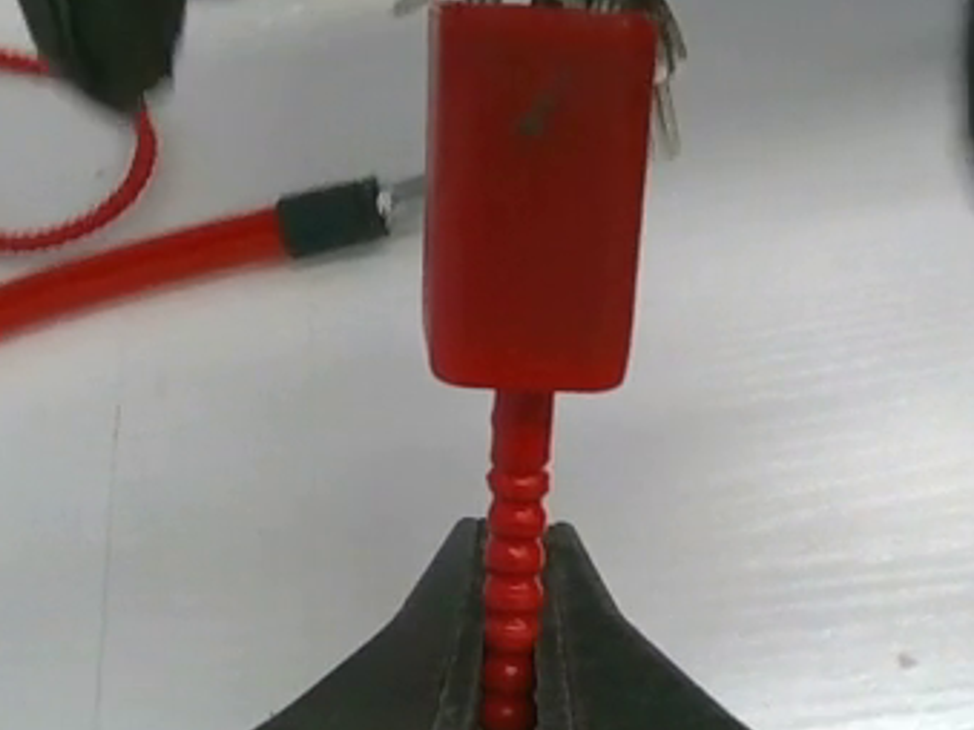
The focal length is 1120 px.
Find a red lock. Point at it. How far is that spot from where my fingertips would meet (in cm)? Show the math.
Where the fingertips would meet: at (511, 542), depth: about 14.9 cm
Red lock: at (541, 93), depth: about 8.5 cm
Ahead = object depth - fingertip depth = 8.5 - 14.9 = -6.4 cm
Right of the fingertips: about 0.4 cm
Down from the fingertips: about -4.2 cm
Total distance = sqrt(ahead^2 + right^2 + down^2) = sqrt((-6.4)^2 + 0.4^2 + (-4.2)^2) = 7.7 cm
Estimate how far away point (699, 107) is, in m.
0.30
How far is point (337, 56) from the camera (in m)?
0.32
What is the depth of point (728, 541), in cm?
24.5
